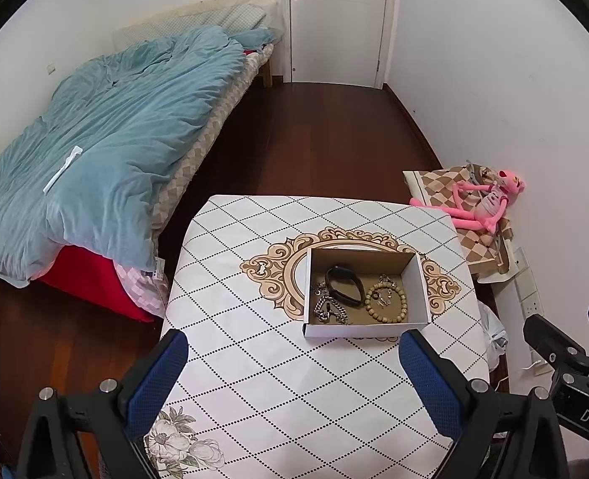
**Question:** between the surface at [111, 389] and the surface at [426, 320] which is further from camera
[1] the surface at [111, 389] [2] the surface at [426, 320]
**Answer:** [2]

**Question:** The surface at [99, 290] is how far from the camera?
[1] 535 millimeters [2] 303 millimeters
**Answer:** [1]

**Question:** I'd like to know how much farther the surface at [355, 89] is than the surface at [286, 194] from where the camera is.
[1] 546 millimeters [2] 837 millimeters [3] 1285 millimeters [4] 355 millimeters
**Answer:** [2]

